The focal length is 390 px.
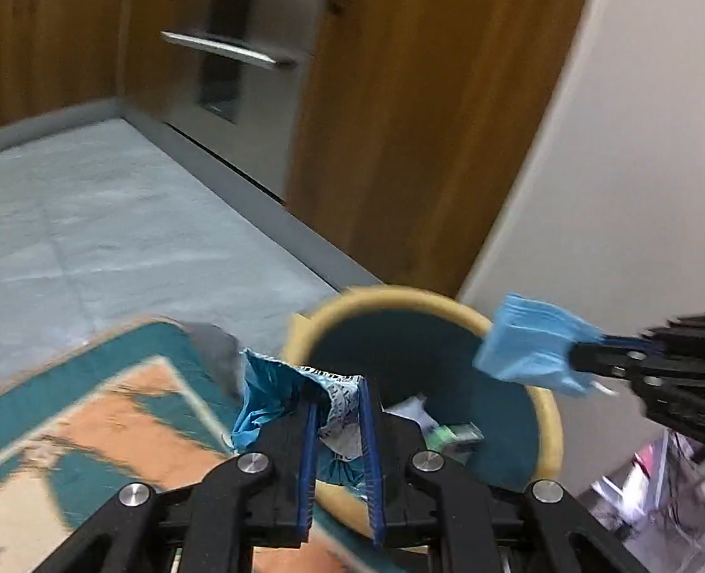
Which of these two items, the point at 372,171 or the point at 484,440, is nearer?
the point at 484,440

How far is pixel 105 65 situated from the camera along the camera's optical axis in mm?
1075

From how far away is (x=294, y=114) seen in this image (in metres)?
0.662

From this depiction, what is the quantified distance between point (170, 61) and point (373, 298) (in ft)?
3.243

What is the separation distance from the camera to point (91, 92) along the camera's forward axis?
109.9 cm

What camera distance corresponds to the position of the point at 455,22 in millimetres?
411

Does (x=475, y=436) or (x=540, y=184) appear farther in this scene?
(x=475, y=436)

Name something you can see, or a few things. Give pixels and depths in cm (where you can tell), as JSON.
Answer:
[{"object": "crumpled wrapper", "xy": [262, 395]}, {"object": "bin", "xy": [548, 425], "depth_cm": 30.5}, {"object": "white wall", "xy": [654, 106]}, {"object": "pale scrap", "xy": [414, 409]}, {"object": "rug", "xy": [104, 450], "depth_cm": 21.8}, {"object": "floor", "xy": [60, 237], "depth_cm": 69.0}]

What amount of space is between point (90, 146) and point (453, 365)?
4.355 feet

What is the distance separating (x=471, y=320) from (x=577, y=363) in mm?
196

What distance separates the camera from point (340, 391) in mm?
109

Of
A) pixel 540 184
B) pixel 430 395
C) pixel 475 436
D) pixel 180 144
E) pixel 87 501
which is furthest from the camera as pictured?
pixel 180 144

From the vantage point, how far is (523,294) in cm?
38.9

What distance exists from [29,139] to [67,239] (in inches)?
30.79

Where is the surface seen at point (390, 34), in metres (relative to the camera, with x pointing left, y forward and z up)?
(-0.059, 0.477, 0.371)

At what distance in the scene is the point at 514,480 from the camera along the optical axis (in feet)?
0.989

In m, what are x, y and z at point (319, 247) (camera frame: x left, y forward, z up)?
(0.064, 0.754, 0.077)

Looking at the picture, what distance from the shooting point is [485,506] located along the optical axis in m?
0.061
